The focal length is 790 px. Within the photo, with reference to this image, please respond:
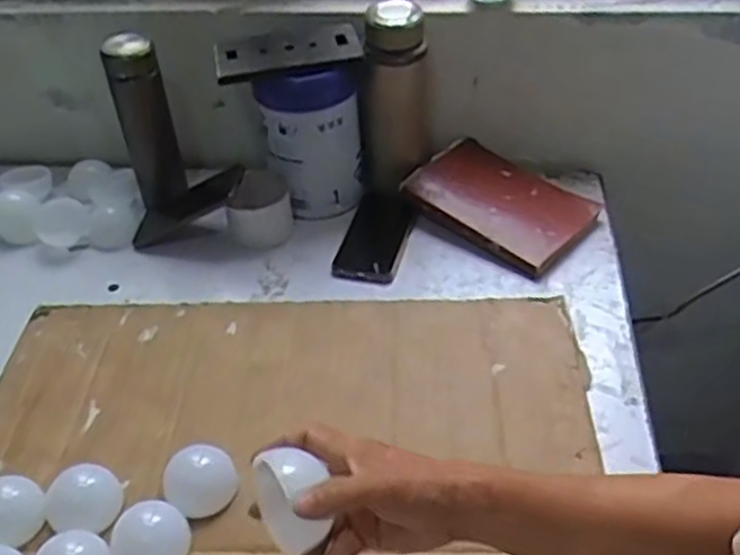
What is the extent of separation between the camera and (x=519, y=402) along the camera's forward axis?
2.556 ft

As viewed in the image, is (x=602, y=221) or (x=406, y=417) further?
(x=602, y=221)

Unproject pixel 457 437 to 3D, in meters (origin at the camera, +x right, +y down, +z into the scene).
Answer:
(0.084, 0.152, 0.757)

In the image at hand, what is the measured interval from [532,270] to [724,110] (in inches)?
14.99

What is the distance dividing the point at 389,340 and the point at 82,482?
32.8cm

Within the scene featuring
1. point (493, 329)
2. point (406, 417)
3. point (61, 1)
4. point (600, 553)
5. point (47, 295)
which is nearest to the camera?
point (600, 553)

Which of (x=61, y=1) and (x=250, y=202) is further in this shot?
(x=61, y=1)

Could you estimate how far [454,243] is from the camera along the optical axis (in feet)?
3.17

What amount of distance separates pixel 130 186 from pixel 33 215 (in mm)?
127

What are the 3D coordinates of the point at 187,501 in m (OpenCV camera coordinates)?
(-0.162, 0.199, 0.704)

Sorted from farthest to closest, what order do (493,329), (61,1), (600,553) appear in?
(61,1)
(493,329)
(600,553)

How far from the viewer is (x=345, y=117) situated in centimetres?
95.4

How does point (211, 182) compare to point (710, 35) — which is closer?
point (710, 35)

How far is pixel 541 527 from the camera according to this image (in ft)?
1.60

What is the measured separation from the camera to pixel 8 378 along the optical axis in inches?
33.39

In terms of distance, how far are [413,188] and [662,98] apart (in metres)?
0.35

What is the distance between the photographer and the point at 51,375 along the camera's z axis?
847 mm

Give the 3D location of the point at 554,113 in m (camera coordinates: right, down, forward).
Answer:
(0.246, -0.219, 1.057)

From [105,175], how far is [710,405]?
985 mm

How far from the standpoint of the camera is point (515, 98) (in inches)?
40.74

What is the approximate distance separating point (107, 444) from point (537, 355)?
0.44m

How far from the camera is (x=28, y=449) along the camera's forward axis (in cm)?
77.3

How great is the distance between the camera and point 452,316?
34.42 inches
